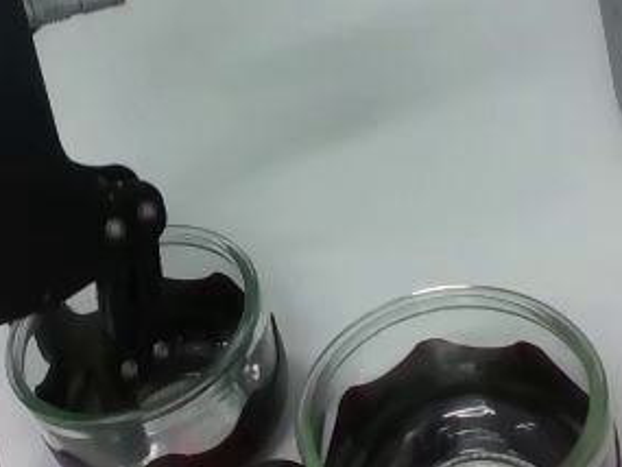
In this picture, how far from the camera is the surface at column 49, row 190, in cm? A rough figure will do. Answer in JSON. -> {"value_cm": 31}
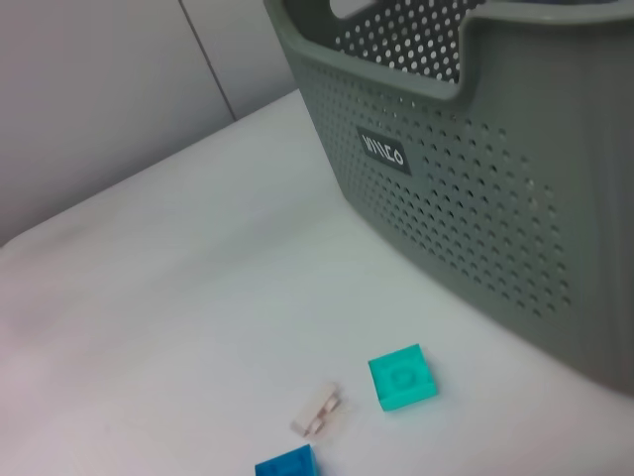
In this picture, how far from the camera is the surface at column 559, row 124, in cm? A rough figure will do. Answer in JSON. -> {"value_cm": 21}
